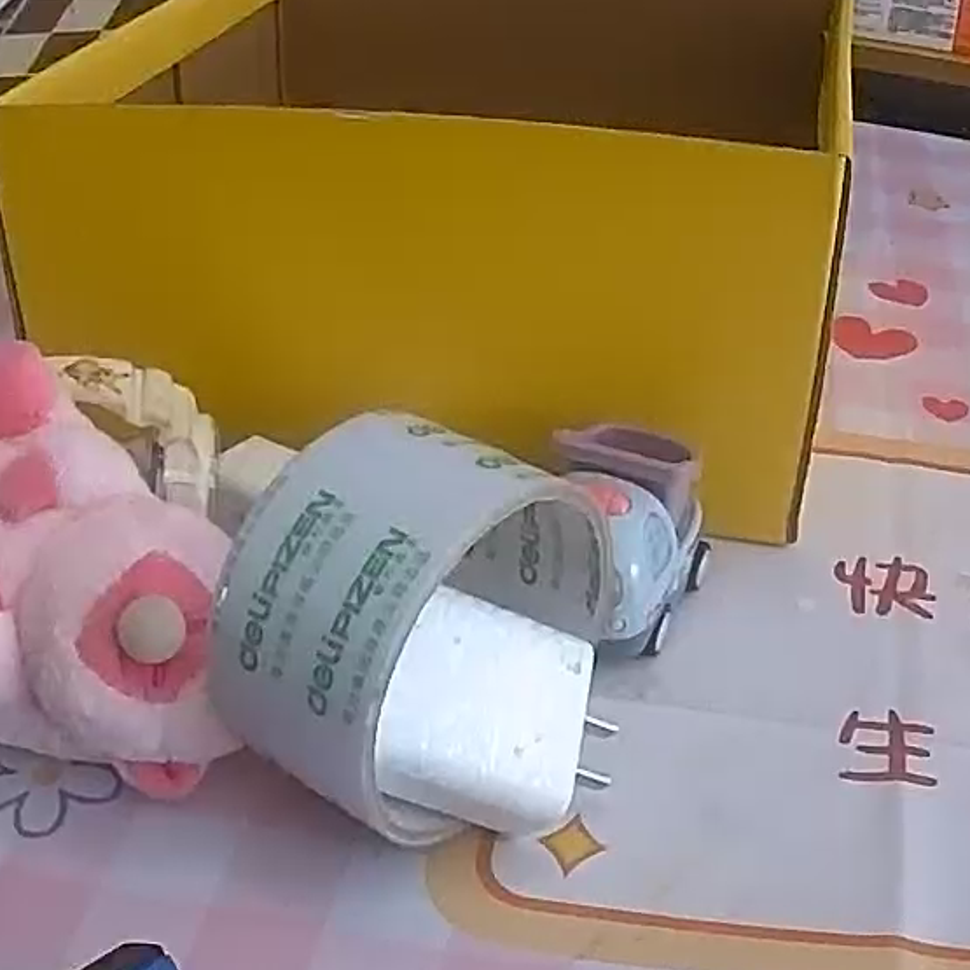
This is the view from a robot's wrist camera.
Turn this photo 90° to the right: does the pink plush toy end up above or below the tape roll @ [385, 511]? above
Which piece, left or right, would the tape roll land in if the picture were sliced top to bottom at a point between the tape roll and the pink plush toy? right
